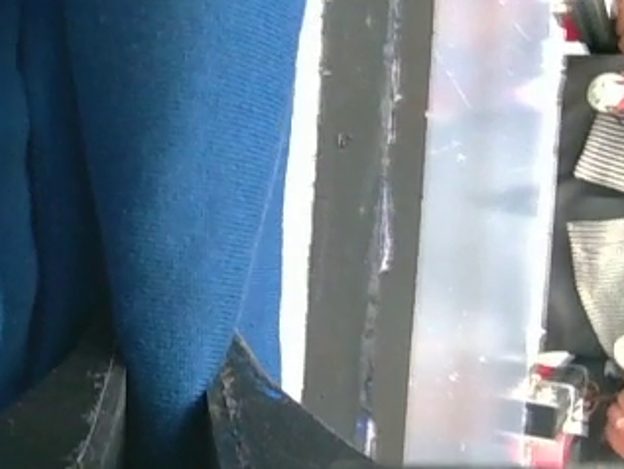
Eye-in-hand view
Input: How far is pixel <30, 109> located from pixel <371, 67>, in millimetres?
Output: 200
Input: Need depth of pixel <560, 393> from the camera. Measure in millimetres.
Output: 805
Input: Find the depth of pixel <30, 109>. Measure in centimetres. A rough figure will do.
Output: 13
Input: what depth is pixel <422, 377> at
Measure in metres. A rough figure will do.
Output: 0.40
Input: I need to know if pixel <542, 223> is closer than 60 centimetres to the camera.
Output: no
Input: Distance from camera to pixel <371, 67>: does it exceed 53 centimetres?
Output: no
